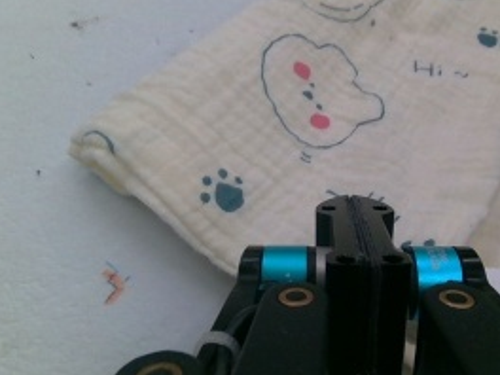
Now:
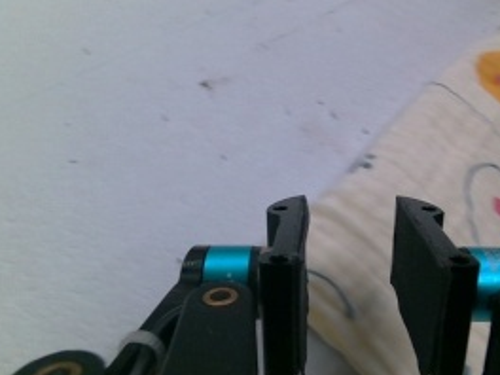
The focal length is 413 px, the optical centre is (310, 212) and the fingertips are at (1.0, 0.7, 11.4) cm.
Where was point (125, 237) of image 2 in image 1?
out of view
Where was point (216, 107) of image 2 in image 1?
[85, 43]
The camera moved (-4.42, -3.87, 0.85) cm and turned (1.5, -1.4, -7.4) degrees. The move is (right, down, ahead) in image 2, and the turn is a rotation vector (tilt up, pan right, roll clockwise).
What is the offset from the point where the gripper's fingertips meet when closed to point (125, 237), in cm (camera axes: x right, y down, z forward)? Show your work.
Match in image 1: out of view, so can't triangulate
Depth by eye ~ 13.7 cm
Right of the camera = (x - centre x) * depth / focal length = (125 - 310) * 13.7 / 413 = -6.1 cm
Down from the camera = (y - centre y) * depth / focal length = (237 - 212) * 13.7 / 413 = 0.8 cm
Offset = (right, down, depth) - fingertips = (-6.1, 0.8, 13.7) - (1.0, 0.7, 11.4) = (-7.1, 0.1, 2.3) cm
Is that point where the fingertips would close? no
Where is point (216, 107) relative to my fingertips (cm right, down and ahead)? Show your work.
Match in image 1: (85, 43)
Lens distortion: small
With the camera's turn undone = (85, 43) rotated by (-1.5, 1.4, 7.4) degrees = (123, 31)
Disparity in x = 123 - 216 = -93 px
Pixels from centre = 123 - 310 = -187 px
Depth = (focal length * move right - pixels from centre * move ahead) / disparity = (413 * (-4.42) - (-187) * 0.85) / (-93) = (-1825.46 - (-158.95)) / (-93) = -1666.51 / (-93) = 17.9 cm
Right of the camera = (x - centre x) * depth / focal length = (216 - 310) * 17.9 / 413 = -4.1 cm
Down from the camera = (y - centre y) * depth / focal length = (107 - 212) * 17.9 / 413 = -4.6 cm
Offset = (right, down, depth) - fingertips = (-4.1, -4.6, 17.9) - (1.0, 0.7, 11.4) = (-5.1, -5.3, 6.5) cm
Is that point where the fingertips would close? no
